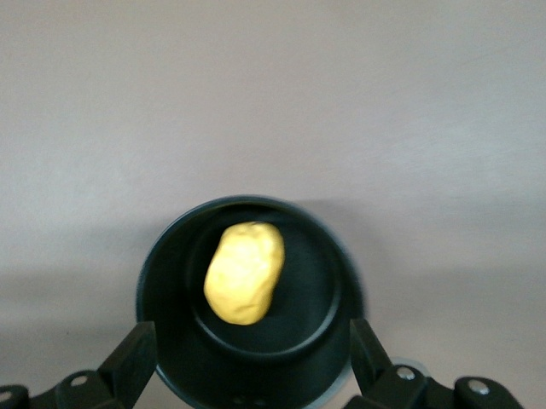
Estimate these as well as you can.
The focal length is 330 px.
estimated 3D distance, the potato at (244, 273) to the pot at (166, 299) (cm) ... 7.6
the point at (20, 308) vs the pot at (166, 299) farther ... point at (20, 308)
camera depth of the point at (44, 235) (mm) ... 350
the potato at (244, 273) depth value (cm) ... 27.3
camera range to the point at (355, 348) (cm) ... 13.7
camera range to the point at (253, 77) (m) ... 0.322
